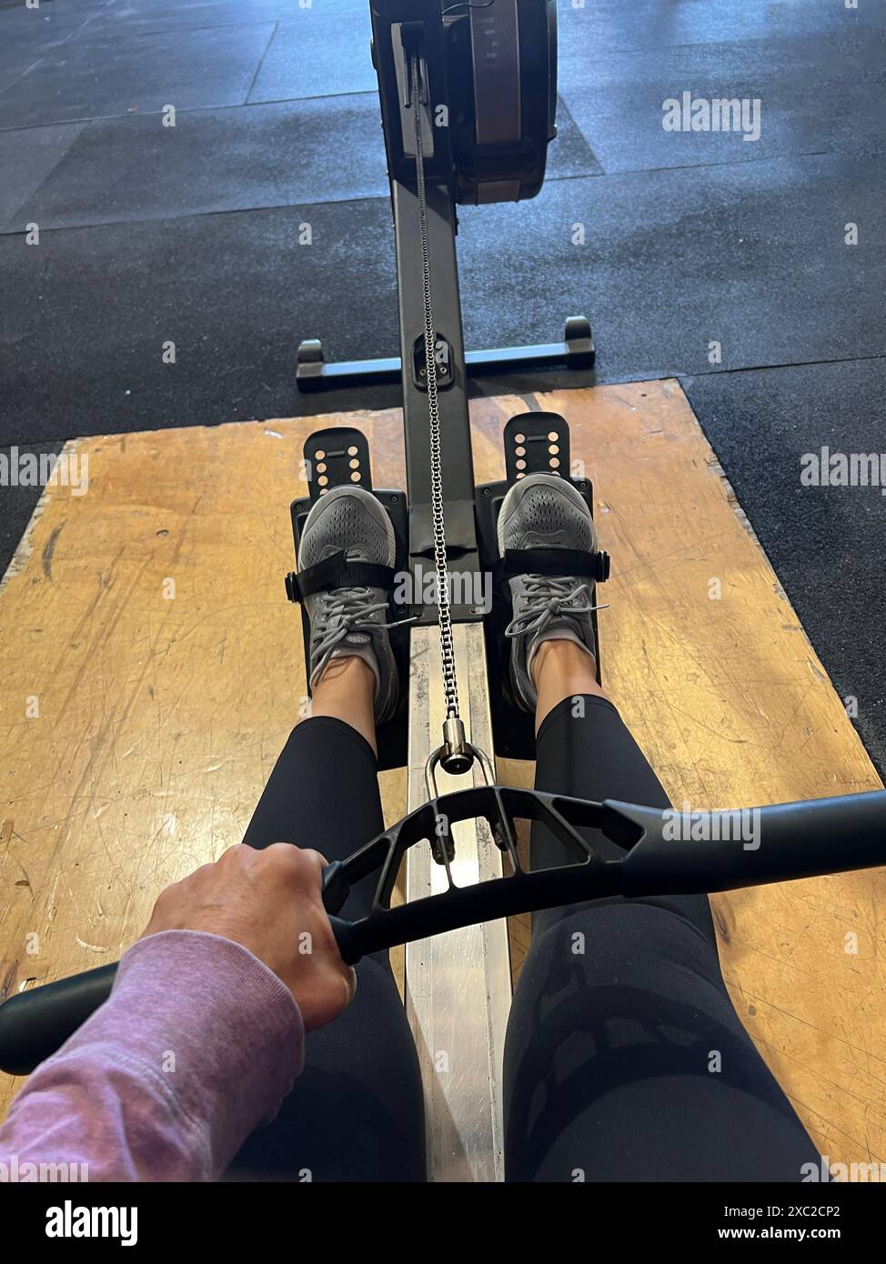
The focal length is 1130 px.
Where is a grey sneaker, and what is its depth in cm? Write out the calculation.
Pixel: (351, 606)
Endpoints: (339, 486), (379, 722)
Size in the image = √((379 − 339)² + (722 − 486)²) = 239 px
Physical size ≈ 22.3 cm
Depth = focal length × physical size / size in the image = 1130 × 22.3 / 239 = 105.4 cm
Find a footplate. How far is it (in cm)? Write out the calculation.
Pixel: (521, 460)
Endpoints: (503, 756), (534, 412)
Size in the image = √((534 − 503)² + (756 − 412)²) = 345 px
Physical size ≈ 35.1 cm
Depth = focal length × physical size / size in the image = 1130 × 35.1 / 345 = 115.0 cm
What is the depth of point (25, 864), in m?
1.066
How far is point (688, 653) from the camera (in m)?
1.194
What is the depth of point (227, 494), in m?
1.458
